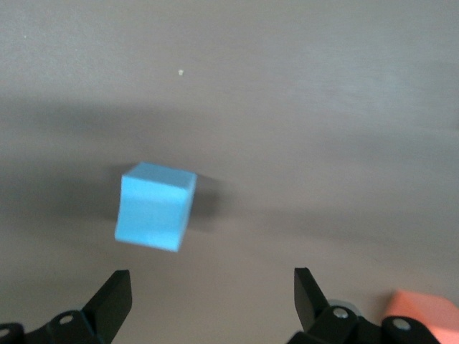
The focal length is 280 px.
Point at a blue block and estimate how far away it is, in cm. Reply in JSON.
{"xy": [153, 206], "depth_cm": 23.6}
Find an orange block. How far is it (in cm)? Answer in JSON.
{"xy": [424, 315], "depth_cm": 30.6}
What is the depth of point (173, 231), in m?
0.241
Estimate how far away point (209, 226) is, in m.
0.308
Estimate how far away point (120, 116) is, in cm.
27.7
